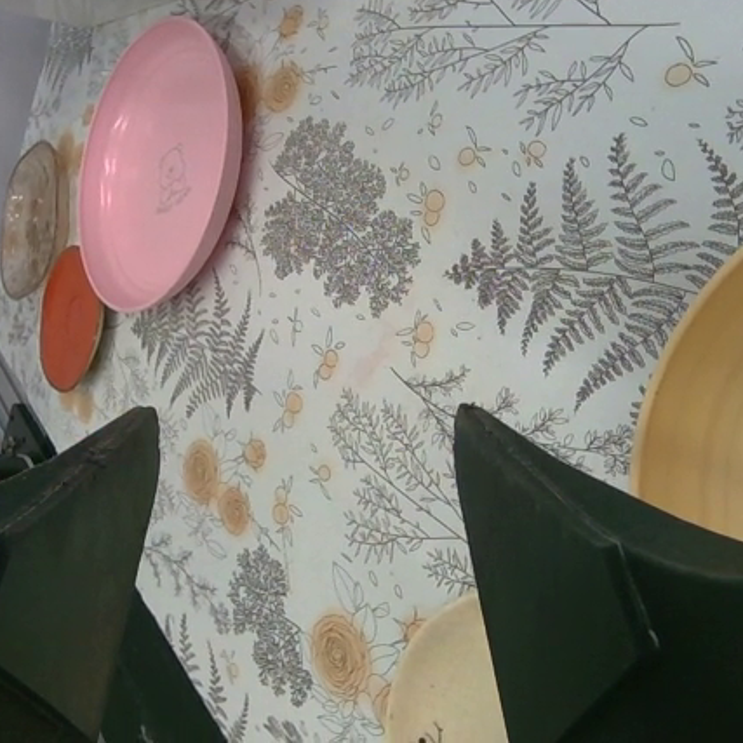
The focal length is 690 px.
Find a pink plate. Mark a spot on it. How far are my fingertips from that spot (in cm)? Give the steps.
Where the fingertips would meet: at (305, 421), depth ~ 14.9 cm
Pink plate: at (162, 159), depth ~ 48.7 cm
Forward = object depth - fingertip depth = 48.7 - 14.9 = 33.8 cm
Right of the fingertips ~ -10.5 cm
Down from the fingertips ~ -14.3 cm
Straight-line distance = sqrt(forward**2 + right**2 + down**2) = sqrt(33.8**2 + (-10.5)**2 + (-14.3)**2) = 38.2 cm
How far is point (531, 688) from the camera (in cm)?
9.7
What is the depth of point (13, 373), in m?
0.693
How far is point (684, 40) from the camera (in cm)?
23.5
